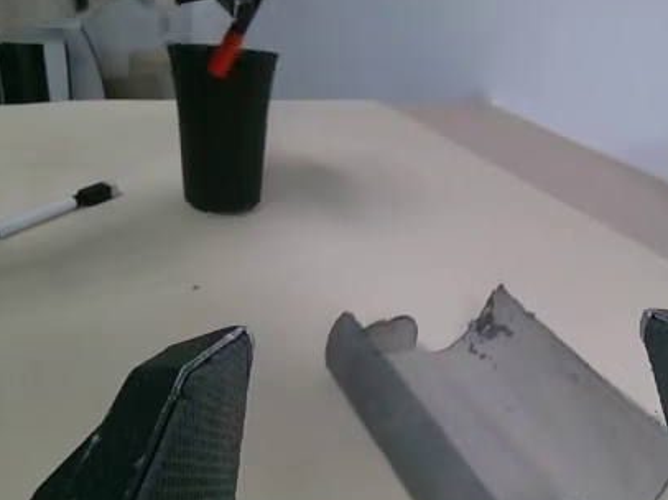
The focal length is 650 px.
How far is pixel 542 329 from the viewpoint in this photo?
0.342 meters

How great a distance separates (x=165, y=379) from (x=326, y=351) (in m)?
0.270

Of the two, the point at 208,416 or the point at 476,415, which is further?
the point at 476,415

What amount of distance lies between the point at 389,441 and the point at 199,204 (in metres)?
0.287

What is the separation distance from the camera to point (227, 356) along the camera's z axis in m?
0.090

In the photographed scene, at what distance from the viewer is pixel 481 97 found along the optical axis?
94.9 cm

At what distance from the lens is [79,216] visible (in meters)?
0.488

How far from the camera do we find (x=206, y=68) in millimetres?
471

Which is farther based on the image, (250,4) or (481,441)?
(250,4)

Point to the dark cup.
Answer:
(222, 129)

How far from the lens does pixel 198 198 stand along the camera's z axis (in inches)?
20.19

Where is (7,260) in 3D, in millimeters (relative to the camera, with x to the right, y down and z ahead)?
(-202, 8, 420)

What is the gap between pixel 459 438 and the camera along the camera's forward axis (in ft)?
1.010

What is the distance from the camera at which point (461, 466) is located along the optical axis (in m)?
0.251

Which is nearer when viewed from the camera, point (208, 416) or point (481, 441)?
point (208, 416)

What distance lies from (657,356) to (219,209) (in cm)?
45.0

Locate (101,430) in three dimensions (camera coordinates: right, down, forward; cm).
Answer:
(-2.4, 1.9, 6.8)

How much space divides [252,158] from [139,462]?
18.30 inches
